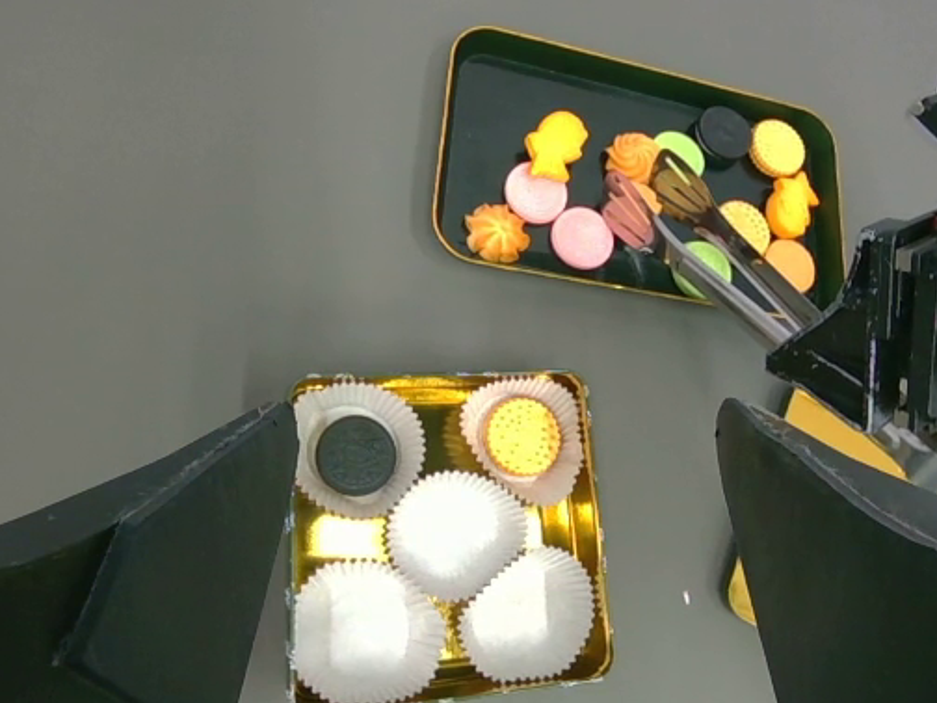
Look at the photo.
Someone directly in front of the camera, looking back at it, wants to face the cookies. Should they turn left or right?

left

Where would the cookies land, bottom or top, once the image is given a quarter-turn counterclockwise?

top

